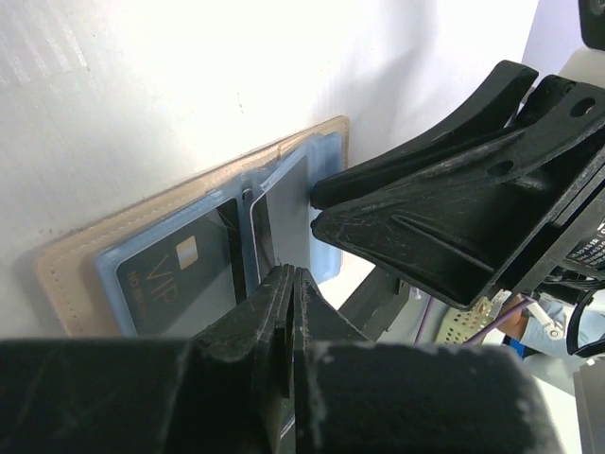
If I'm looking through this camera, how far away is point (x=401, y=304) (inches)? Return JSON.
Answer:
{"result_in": 17.5}
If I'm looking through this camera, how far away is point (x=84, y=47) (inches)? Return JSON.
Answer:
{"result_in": 3.7}
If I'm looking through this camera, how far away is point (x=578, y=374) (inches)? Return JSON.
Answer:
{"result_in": 34.4}
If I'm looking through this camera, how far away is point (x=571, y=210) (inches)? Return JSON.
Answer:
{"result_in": 5.7}
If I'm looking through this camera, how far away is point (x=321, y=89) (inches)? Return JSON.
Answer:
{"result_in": 7.0}
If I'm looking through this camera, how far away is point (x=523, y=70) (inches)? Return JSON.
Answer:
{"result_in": 6.7}
